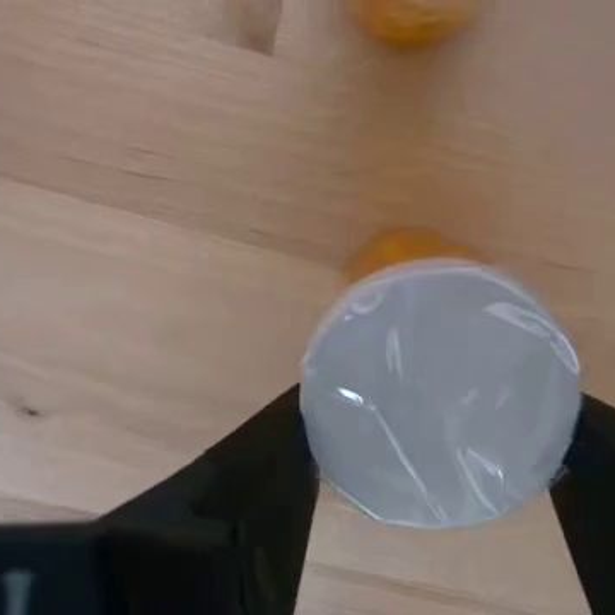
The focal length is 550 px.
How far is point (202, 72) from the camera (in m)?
0.13
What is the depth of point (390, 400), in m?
0.09
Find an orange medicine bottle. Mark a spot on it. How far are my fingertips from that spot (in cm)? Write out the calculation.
Where the fingertips would meet: at (434, 400), depth ≈ 10.9 cm
Orange medicine bottle: at (443, 392), depth ≈ 8.6 cm
Ahead = object depth - fingertip depth = 8.6 - 10.9 = -2.3 cm
Right of the fingertips ≈ -0.1 cm
Down from the fingertips ≈ -0.5 cm
Distance = √(ahead² + right² + down²) = √((-2.3)² + (-0.1)² + (-0.5)²) = 2.4 cm
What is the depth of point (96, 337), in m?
0.15
